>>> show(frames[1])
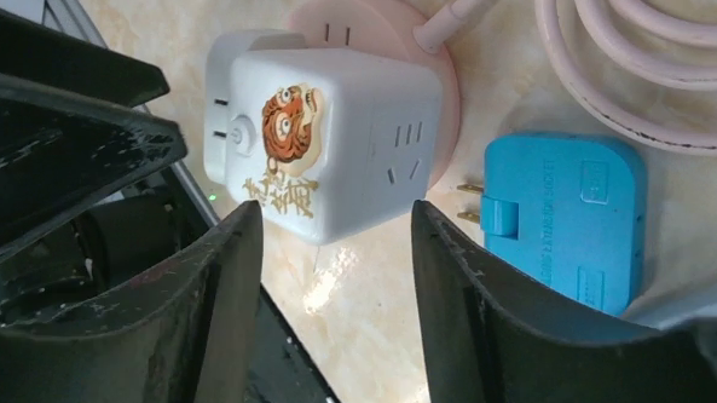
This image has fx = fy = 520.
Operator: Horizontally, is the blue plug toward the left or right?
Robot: Right.
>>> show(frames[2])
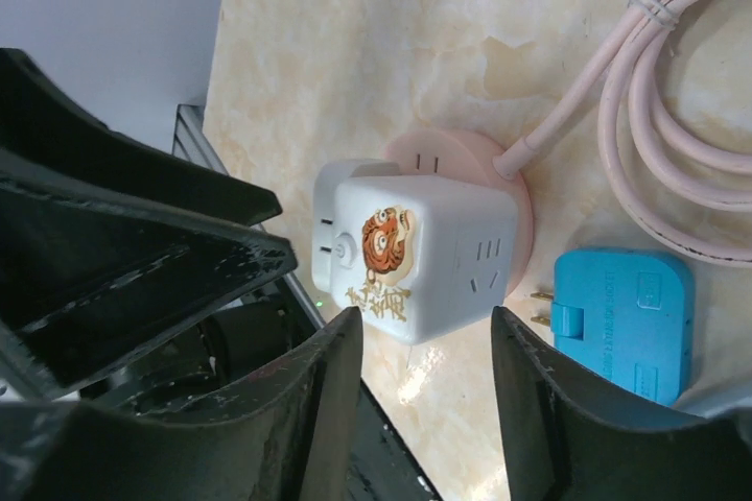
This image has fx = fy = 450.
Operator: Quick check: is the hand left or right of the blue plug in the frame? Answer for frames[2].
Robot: Left.
